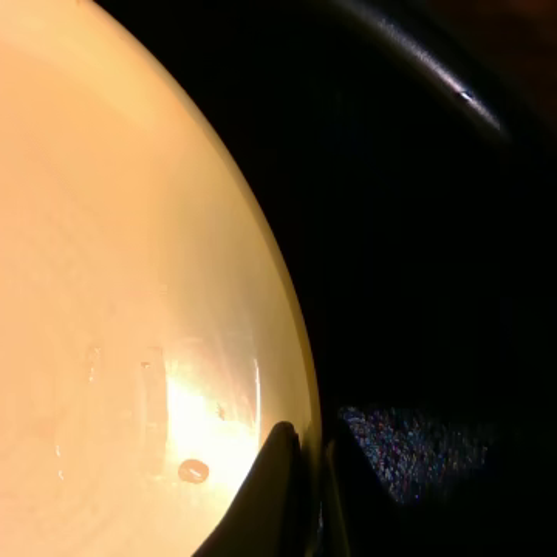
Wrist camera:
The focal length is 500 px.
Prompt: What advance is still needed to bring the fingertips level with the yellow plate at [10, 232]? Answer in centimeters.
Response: 2.9 centimeters

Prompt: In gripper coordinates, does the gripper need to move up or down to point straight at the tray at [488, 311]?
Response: up

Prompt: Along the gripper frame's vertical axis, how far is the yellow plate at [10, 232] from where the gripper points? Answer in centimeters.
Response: up 3.5 centimeters

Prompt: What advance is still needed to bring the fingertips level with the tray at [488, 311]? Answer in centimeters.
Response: 1.6 centimeters

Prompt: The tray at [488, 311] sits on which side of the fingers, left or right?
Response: right

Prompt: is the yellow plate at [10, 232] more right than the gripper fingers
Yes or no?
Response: no

